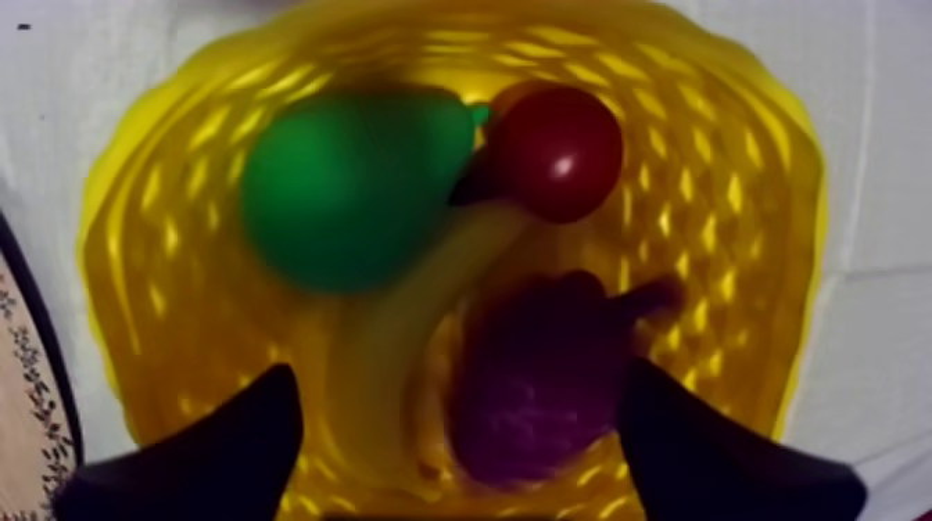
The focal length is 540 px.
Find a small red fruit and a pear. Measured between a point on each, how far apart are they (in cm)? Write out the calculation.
Small red fruit: pixel (562, 150), depth: about 17.0 cm
Pear: pixel (348, 180), depth: about 14.4 cm
Offset in the image plane: about 6.4 cm
Depth offset = 17.0 - 14.4 = 2.6 cm
Distance = sqrt(offset in the image plane^2 + depth offset^2) = sqrt(6.4^2 + 2.6^2) = 6.9 cm
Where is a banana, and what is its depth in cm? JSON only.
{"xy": [415, 312], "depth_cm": 19.0}
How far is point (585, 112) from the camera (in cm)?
17.0
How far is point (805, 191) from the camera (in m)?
0.124
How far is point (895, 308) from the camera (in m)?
0.273
